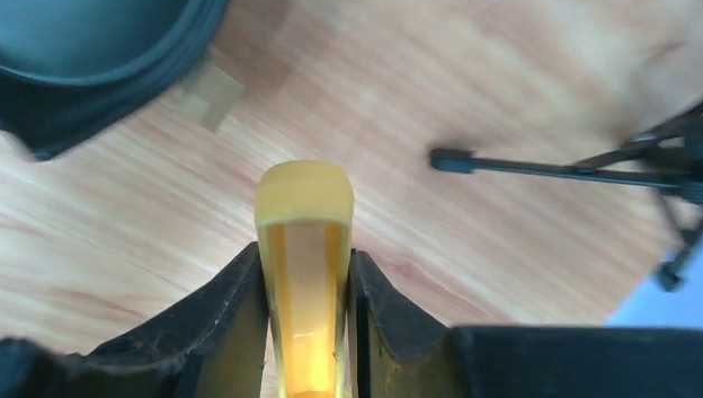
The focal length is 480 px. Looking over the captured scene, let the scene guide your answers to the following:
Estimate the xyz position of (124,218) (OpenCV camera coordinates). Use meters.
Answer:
(-0.106, 0.009, 0.220)

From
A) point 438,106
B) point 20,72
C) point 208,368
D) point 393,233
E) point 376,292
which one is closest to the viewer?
point 208,368

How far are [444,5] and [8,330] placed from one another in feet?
0.852

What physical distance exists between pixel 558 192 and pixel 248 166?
168mm

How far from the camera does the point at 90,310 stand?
235mm

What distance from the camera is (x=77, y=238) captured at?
8.61 inches

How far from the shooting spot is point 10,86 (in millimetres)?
158

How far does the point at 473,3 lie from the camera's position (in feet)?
0.716

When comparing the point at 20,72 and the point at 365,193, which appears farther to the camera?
the point at 365,193

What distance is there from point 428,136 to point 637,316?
0.204m

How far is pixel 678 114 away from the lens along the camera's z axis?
26.8 centimetres

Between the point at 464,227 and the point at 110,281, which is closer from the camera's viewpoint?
the point at 110,281

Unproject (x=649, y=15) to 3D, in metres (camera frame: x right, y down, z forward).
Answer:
(0.145, -0.089, 0.240)

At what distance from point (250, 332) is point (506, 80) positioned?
18.1 centimetres

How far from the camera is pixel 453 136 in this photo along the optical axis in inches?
9.53

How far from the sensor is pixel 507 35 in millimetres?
228

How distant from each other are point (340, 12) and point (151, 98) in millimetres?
94

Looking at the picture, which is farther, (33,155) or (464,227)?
(464,227)

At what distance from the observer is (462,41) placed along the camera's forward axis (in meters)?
0.224

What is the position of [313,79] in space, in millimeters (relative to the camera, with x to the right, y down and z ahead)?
(-17, -53, 215)

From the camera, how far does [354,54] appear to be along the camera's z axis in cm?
21.5

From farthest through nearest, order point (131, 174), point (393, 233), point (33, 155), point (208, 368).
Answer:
point (393, 233) > point (131, 174) > point (33, 155) > point (208, 368)

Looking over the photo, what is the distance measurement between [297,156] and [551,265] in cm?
16.7
